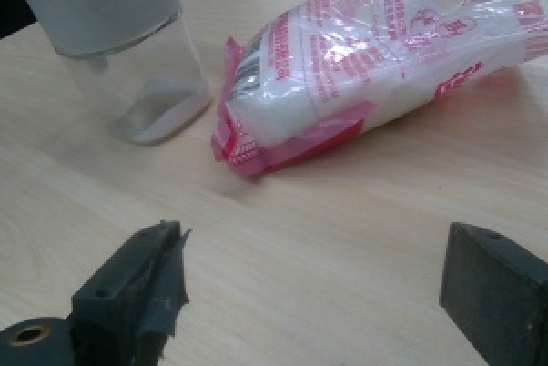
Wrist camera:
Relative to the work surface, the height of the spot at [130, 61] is 5.6 cm.
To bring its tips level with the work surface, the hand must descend 5.8 cm.
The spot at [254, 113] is 3.7 cm above the work surface.
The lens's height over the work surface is 14.5 cm.
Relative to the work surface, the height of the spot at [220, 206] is 0.0 cm.
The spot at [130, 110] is 2.7 cm above the work surface.
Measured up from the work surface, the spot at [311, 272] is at 0.0 cm.
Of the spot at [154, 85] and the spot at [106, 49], the spot at [154, 85] is lower.
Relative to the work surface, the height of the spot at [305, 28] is 5.2 cm.
